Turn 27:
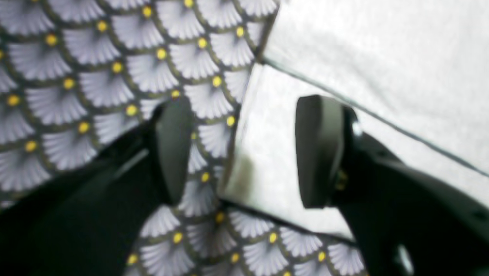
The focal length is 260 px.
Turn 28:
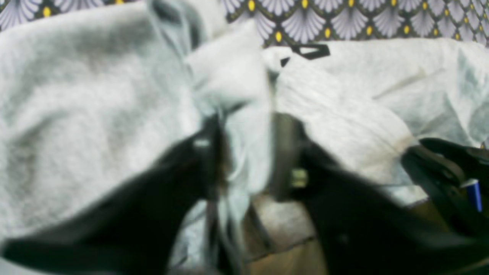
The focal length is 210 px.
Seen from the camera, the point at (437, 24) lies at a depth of 0.185 meters.
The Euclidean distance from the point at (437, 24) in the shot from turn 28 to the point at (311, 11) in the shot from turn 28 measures 0.132 meters.
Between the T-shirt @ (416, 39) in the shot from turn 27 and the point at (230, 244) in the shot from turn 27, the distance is 0.218 meters.
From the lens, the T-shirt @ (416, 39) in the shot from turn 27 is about 0.216 meters away.
